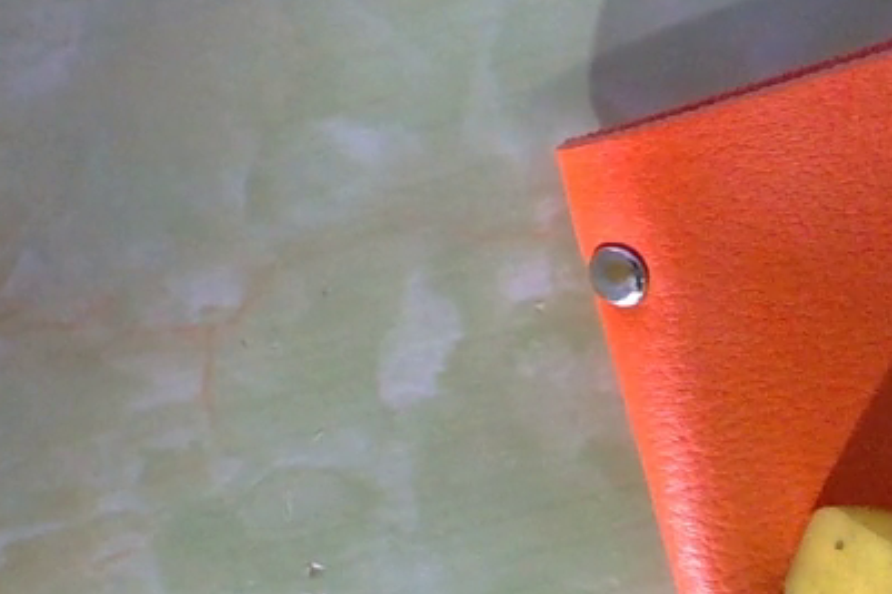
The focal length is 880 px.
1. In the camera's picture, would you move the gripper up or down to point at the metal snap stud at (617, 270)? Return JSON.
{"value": "up"}
